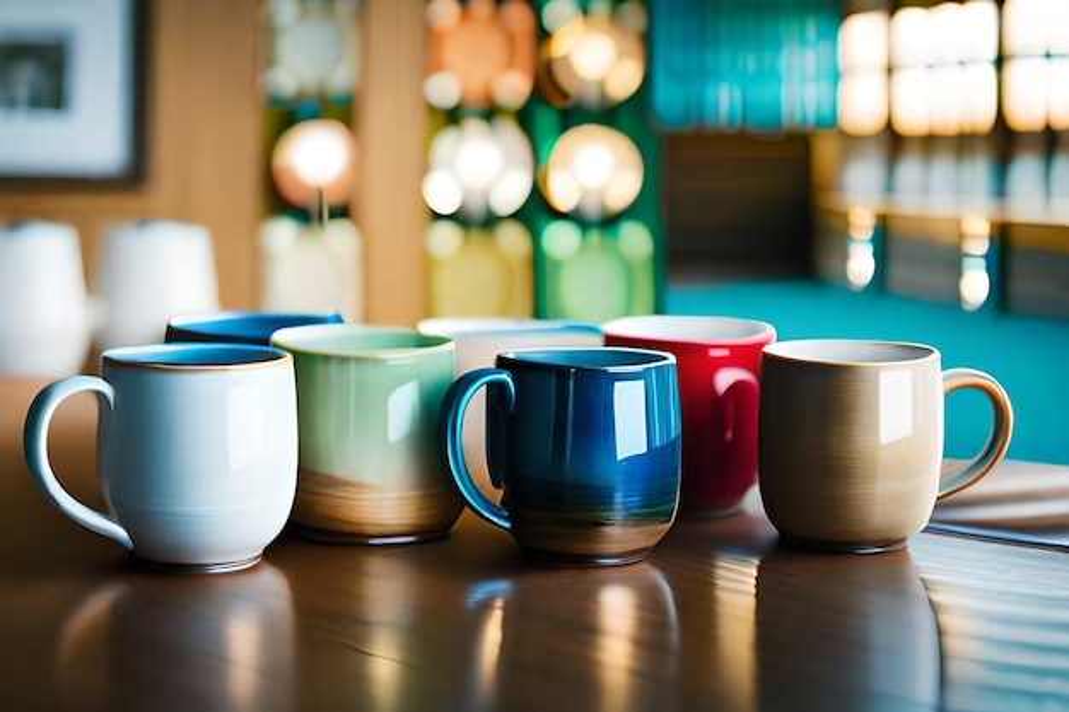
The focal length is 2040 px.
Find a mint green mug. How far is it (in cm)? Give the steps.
Location: (371, 434)
Edges: (356, 325), (385, 542)
Size in the image = sqrt((385 - 356)^2 + (542 - 325)^2) = 219 px
Actual size: about 10.3 cm
Depth = focal length * actual size / size in the image = 2040 * 10.3 / 219 = 95.9 cm
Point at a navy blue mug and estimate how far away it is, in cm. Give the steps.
Location: (574, 449)
Edges: (451, 386), (677, 504)
Size in the image = sqrt((677 - 451)^2 + (504 - 386)^2) = 255 px
Actual size: about 11.5 cm
Depth = focal length * actual size / size in the image = 2040 * 11.5 / 255 = 92.0 cm
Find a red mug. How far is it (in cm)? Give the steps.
Location: (709, 400)
Edges: (690, 316), (733, 513)
Size in the image = sqrt((733 - 690)^2 + (513 - 316)^2) = 202 px
Actual size: about 10.1 cm
Depth = focal length * actual size / size in the image = 2040 * 10.1 / 202 = 102.0 cm
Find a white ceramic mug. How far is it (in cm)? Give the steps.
Location: (185, 453)
Edges: (24, 439), (294, 460)
Size in the image = sqrt((294 - 24)^2 + (460 - 439)^2) = 271 px
Actual size: about 12.0 cm
Depth = focal length * actual size / size in the image = 2040 * 12.0 / 271 = 90.3 cm
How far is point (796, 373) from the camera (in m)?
0.96
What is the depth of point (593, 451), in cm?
91.5
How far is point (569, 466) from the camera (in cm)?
91.6
